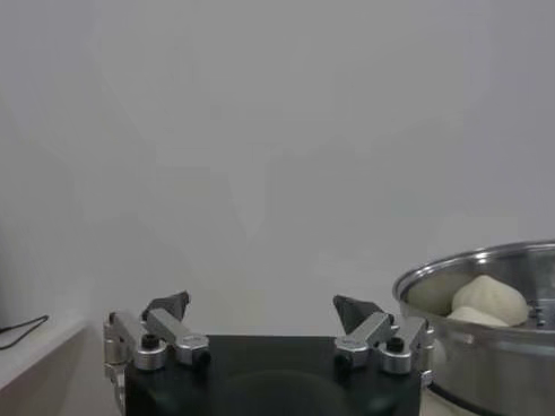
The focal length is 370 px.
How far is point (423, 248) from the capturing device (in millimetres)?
674

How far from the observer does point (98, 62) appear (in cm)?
63.3

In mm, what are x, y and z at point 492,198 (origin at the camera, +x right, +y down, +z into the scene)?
(367, -16, 665)

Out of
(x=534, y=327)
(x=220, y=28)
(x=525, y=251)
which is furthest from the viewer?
(x=220, y=28)

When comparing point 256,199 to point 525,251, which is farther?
point 256,199

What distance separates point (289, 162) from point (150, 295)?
0.349 m

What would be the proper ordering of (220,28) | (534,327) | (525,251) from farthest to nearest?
1. (220,28)
2. (525,251)
3. (534,327)

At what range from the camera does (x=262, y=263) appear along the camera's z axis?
669 millimetres

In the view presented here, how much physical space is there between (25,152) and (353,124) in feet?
1.937

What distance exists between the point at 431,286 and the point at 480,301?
56 mm

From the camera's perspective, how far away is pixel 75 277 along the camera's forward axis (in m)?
0.656

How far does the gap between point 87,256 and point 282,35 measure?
52.2 cm

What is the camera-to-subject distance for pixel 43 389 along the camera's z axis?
2.157 feet

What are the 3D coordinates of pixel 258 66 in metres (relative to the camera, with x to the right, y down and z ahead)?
(-0.034, -0.244, 0.640)

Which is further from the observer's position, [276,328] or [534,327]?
[276,328]

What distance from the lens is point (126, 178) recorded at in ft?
2.132

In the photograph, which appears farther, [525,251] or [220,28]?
[220,28]

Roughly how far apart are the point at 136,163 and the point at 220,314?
0.313m

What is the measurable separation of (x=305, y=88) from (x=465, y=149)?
0.291 metres

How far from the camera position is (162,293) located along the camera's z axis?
2.180 ft

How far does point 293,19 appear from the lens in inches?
24.90

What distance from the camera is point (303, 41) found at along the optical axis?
637 mm

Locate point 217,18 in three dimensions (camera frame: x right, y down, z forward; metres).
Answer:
(-0.104, -0.324, 0.630)
